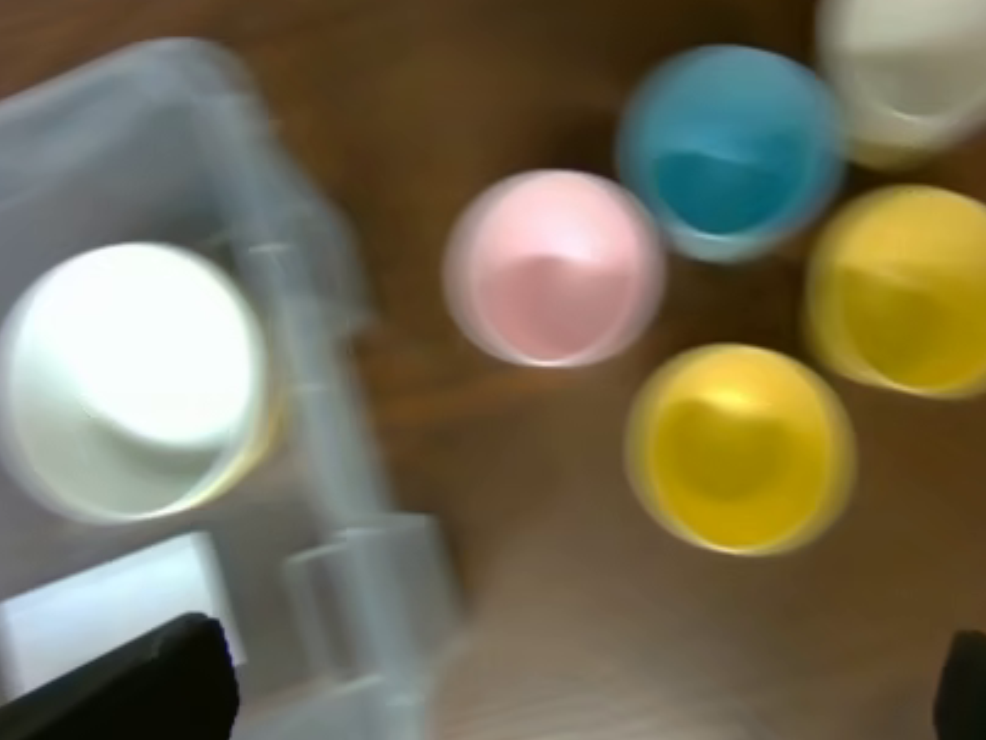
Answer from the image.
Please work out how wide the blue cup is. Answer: 7.9 centimeters
